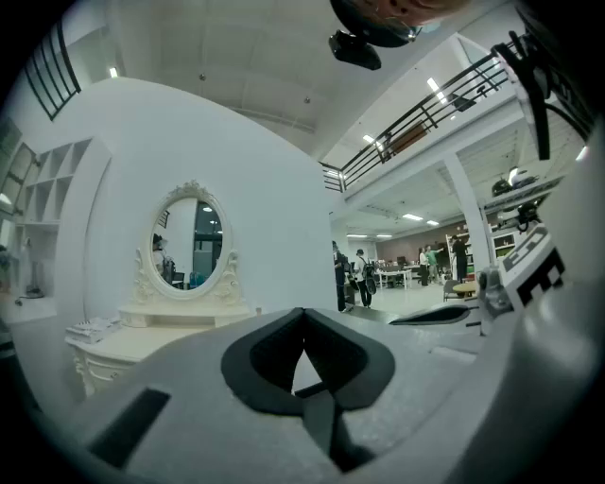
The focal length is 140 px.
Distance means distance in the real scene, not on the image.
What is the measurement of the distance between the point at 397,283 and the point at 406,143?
488.0 cm

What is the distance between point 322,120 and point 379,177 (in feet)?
10.699

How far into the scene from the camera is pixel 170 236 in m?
0.705

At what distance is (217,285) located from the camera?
73.7cm

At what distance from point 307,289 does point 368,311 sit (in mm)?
2328

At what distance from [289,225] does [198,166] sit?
0.803 meters

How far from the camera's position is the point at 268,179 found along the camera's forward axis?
1055 mm

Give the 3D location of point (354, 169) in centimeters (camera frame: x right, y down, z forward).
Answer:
(161.3, -219.5, 402.9)

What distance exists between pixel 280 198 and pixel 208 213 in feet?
1.718

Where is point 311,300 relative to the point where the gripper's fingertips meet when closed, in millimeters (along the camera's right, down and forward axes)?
(55, 390, 899)

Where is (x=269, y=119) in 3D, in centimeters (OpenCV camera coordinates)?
(-113.6, -416.5, 399.4)

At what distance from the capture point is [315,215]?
118.0 centimetres

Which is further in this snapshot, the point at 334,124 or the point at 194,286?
the point at 334,124

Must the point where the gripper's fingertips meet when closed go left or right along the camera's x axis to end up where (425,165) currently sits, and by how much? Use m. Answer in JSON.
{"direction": "right", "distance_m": 2.267}

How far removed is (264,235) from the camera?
0.956m

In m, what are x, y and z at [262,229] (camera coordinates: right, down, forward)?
(-0.279, -0.076, 0.958)

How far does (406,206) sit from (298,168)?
396.4 cm

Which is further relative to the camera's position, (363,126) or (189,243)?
(363,126)

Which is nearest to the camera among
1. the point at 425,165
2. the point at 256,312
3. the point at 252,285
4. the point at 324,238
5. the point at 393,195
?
the point at 256,312

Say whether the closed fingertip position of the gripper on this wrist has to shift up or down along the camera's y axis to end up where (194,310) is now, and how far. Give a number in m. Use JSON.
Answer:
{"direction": "down", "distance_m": 0.325}

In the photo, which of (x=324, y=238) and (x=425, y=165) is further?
(x=425, y=165)

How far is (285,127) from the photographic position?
4.336 meters

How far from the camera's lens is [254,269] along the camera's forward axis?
0.883 meters

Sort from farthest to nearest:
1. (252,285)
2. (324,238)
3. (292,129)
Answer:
(292,129) > (324,238) > (252,285)

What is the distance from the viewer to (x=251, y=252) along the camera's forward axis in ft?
2.943

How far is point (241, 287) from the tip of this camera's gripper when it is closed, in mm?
848

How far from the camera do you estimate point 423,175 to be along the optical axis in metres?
2.281
